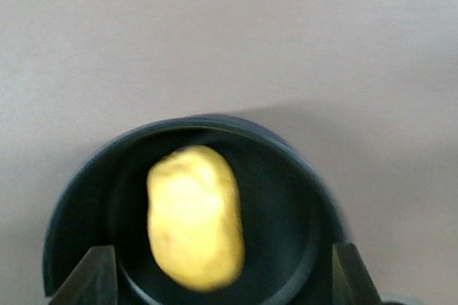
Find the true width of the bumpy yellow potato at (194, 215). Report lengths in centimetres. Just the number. 5.9
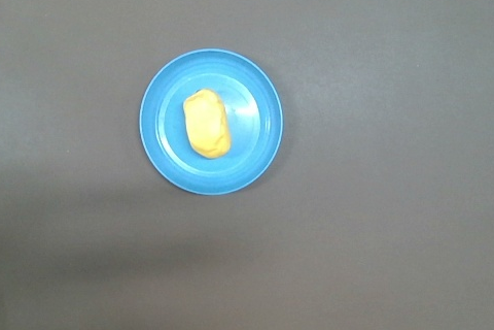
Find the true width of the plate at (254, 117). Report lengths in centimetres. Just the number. 19.8
